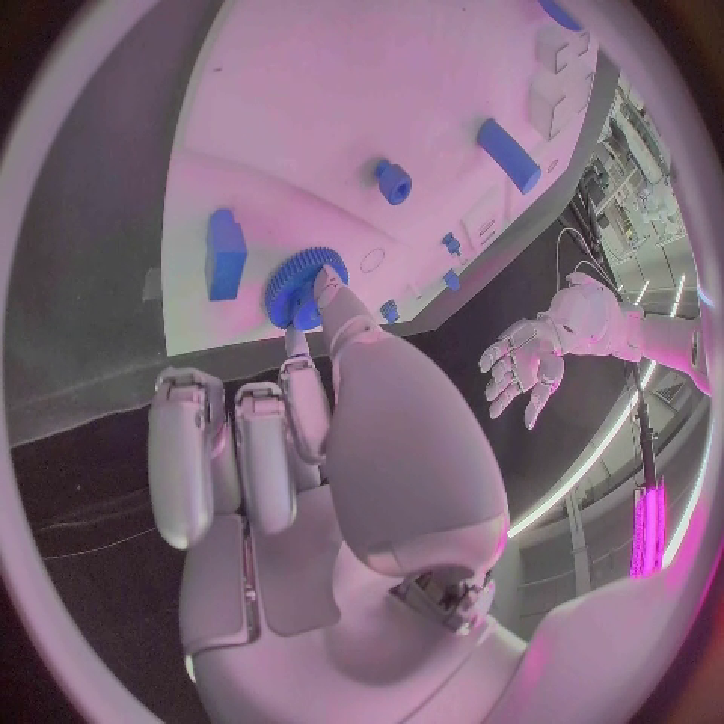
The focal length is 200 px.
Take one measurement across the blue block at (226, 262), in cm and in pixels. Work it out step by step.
True span ≈ 3.1 cm
Endpoints: (226, 208), (226, 299)
Span in the image = 299 − 208 = 91 px
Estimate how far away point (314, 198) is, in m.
0.086
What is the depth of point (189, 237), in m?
0.064
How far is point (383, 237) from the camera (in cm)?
14.2
